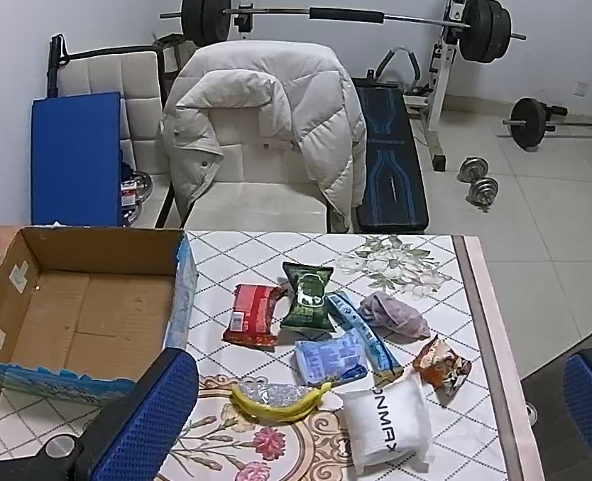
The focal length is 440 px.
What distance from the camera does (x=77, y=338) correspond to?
629 millimetres

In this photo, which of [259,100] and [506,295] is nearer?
[259,100]

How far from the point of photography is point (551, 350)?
4.358 feet

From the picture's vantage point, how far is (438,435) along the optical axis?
0.53 metres

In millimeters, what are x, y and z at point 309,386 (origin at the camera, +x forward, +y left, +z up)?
(572, -14, -197)

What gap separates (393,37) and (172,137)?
1.44 metres

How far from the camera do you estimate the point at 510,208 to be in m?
1.82

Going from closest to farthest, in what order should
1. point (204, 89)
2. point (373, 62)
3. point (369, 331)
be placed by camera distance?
1. point (369, 331)
2. point (204, 89)
3. point (373, 62)

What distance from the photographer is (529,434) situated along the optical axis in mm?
508

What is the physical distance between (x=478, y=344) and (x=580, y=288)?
124.6cm

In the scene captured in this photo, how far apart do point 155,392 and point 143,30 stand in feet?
6.78

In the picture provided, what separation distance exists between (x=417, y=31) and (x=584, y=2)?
1003 millimetres

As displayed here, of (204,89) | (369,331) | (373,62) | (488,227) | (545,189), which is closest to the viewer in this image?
(369,331)

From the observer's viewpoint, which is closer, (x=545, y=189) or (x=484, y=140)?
(x=545, y=189)

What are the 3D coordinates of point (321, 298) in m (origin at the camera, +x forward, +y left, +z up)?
(0.640, -0.037, -0.084)

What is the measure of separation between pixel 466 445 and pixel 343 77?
92.2cm

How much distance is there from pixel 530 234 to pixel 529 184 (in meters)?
0.37

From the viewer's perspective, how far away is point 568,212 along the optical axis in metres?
1.80

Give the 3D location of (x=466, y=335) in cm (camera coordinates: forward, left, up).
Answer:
(62.8, -25.8, -15.0)

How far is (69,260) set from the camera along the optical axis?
27.33 inches

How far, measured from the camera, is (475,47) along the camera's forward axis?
168.8 centimetres

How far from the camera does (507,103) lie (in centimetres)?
231.2
